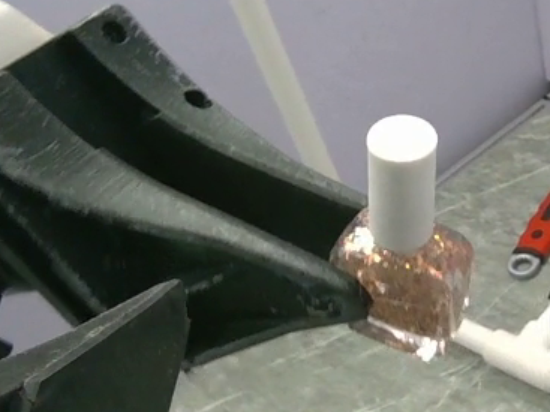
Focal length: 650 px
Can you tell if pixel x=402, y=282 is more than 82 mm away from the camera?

Yep

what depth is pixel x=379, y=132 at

~14.3 cm

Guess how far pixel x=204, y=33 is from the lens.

~66.5 cm

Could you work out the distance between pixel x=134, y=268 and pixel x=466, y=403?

~43.4 cm

